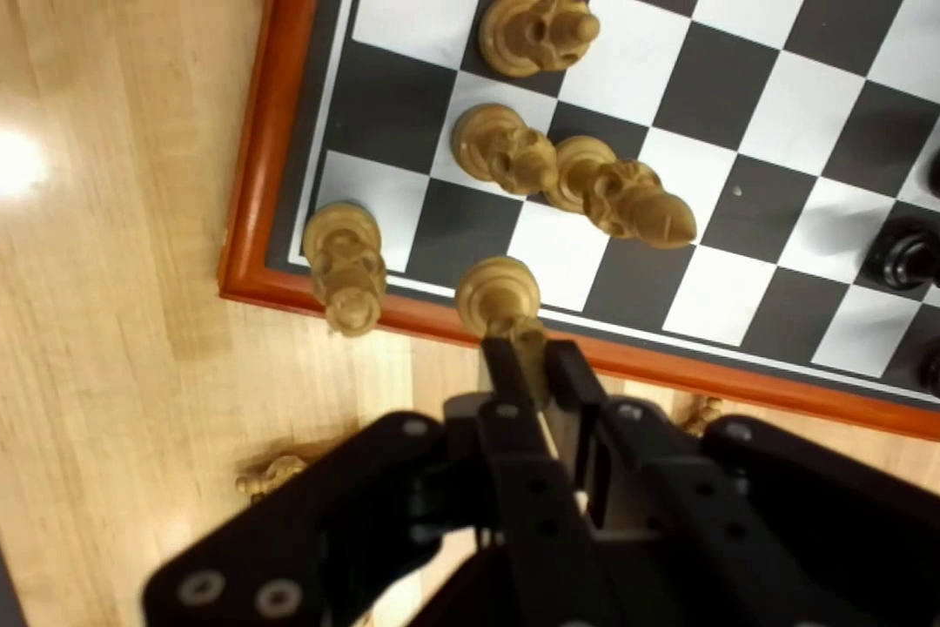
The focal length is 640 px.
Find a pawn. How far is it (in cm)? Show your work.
Position in the image: (342, 242)
Endpoints: (312, 277), (383, 261)
Span in pixels = √((383 - 312)² + (277 - 261)²) = 73 px
Actual span ≈ 2.3 cm
Distance = focal length · actual span / span in pixels = 640 · 2.3 / 73 = 20.2 cm
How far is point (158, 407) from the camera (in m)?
0.30
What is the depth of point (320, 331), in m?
0.29
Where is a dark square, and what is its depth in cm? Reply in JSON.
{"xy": [725, 64], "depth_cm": 24.3}
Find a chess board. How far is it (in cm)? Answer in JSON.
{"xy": [787, 103], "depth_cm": 25.2}
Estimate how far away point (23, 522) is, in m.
0.32
